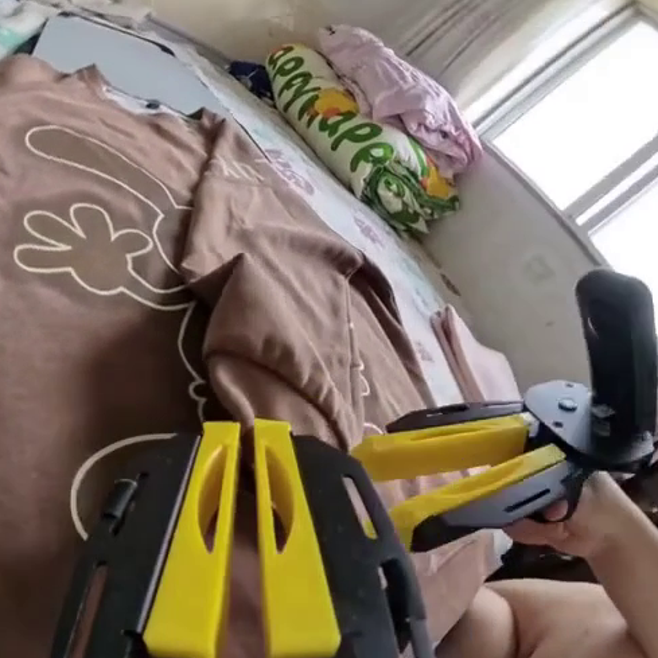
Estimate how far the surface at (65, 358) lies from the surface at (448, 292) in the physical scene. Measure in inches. 69.1
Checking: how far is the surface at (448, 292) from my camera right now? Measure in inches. 70.4
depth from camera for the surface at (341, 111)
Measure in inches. 65.5
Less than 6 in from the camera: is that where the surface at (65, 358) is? No.
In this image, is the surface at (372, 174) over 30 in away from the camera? Yes.
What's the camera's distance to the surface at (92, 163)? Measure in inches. 14.5
